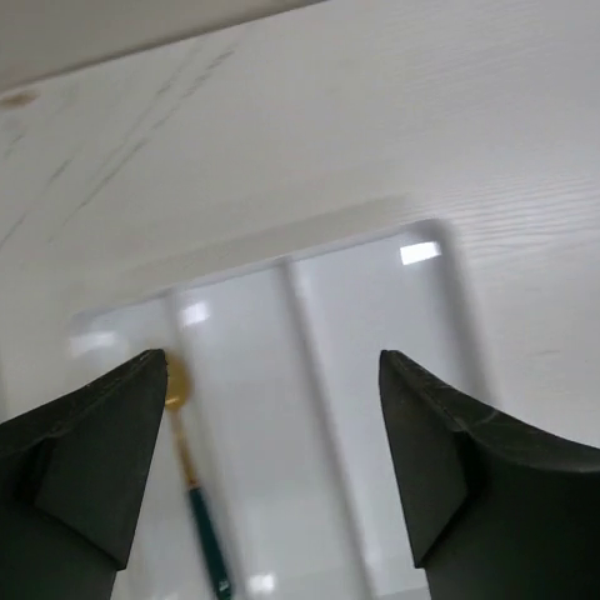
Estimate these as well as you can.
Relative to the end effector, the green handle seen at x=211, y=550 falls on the left.
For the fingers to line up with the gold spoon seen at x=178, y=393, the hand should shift 71 mm left.
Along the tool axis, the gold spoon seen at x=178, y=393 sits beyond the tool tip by 87 mm.
